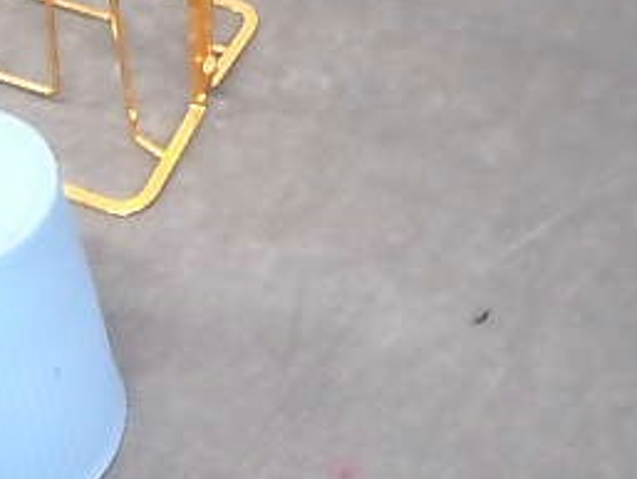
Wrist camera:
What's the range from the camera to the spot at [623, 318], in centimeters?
39.5
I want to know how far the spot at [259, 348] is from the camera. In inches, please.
14.6
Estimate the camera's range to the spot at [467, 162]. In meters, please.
0.435
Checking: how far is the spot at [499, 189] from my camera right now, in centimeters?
42.7
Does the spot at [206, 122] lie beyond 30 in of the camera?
No.
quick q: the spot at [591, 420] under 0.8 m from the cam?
Yes.
